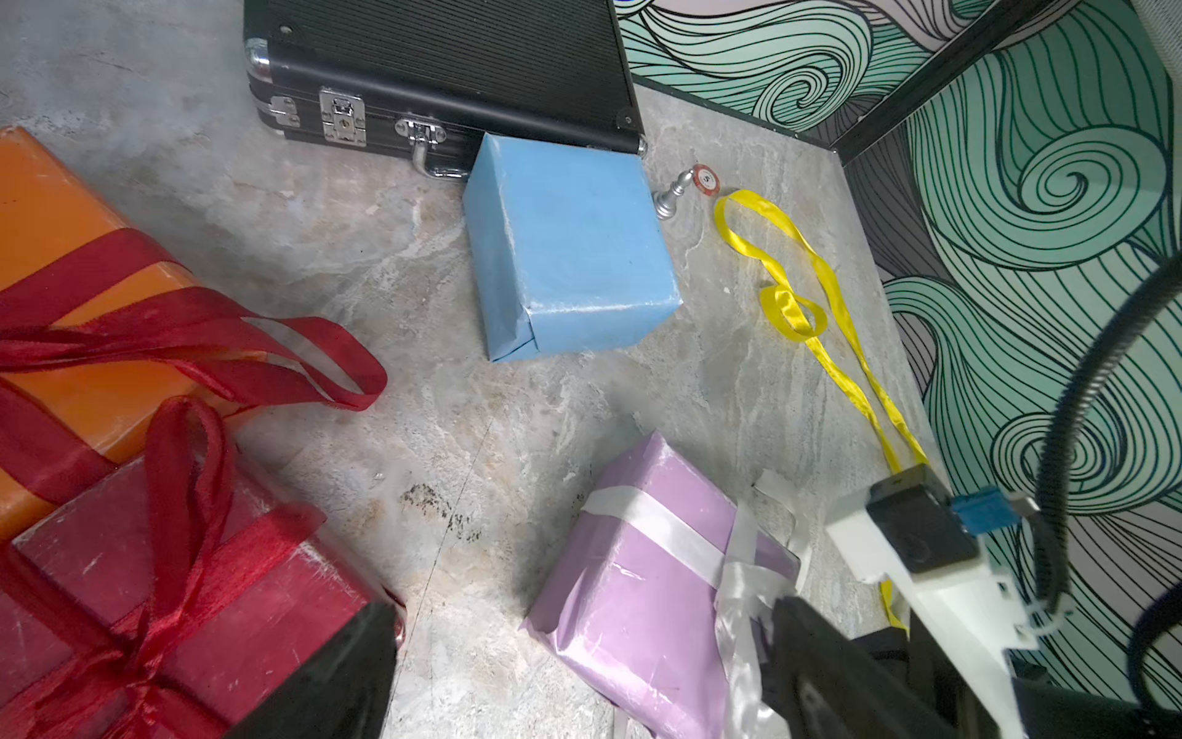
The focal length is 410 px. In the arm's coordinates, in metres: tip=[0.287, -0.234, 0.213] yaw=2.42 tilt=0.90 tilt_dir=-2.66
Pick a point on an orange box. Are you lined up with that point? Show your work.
Orange box: at (104, 398)
Spot straight below the gripper: (450, 566)
Offset right in the image ≈ -0.152 m
Offset up in the image ≈ 0.064 m
Image right, in the arm's axes = (cos(yaw), sin(yaw)) = (cos(2.42), sin(2.42)) = (-0.751, 0.661)
Image up, in the arm's axes = (-sin(yaw), cos(yaw)) = (-0.661, -0.751)
Move = offset right × image right + offset up × image up = -0.152 × (-0.751, 0.661) + 0.064 × (-0.661, -0.751) = (0.072, -0.149) m
Target = tip + move = (0.287, -0.234) + (0.072, -0.149) = (0.359, -0.383) m
Distance to move = √(0.072² + (-0.149)²) = 0.165 m
Lined up (within 0.02 m)? 0.165 ≥ 0.02, so no
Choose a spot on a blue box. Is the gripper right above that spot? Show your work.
Blue box: at (576, 281)
Spot straight below the gripper: (450, 566)
Offset right in the image ≈ 0.053 m
Offset up in the image ≈ 0.167 m
Image right, in the arm's axes = (cos(yaw), sin(yaw)) = (cos(2.42), sin(2.42)) = (-0.751, 0.661)
Image up, in the arm's axes = (-sin(yaw), cos(yaw)) = (-0.661, -0.751)
Move = offset right × image right + offset up × image up = 0.053 × (-0.751, 0.661) + 0.167 × (-0.661, -0.751) = (-0.150, -0.090) m
Target = tip + move = (0.287, -0.234) + (-0.150, -0.090) = (0.137, -0.324) m
Distance to move = √((-0.150)² + (-0.090)²) = 0.175 m
Lined up (within 0.02 m)? 0.175 ≥ 0.02, so no
